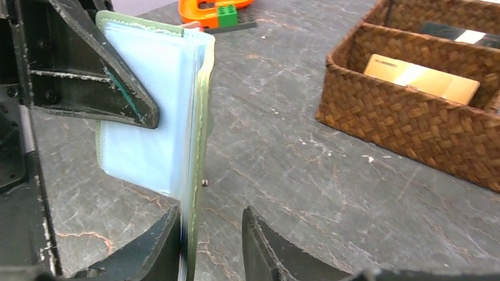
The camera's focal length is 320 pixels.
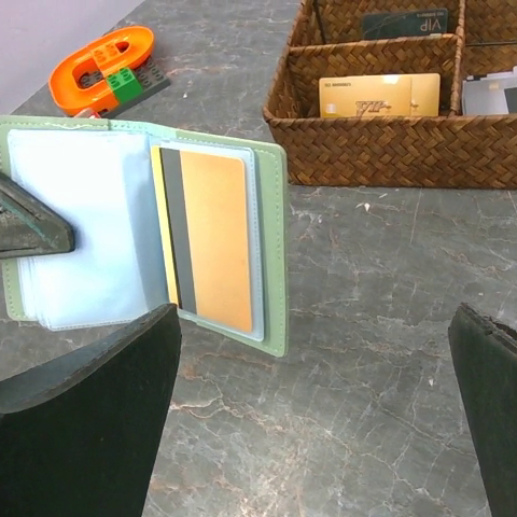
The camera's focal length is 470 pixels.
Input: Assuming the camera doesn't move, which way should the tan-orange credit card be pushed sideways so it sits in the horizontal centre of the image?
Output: left
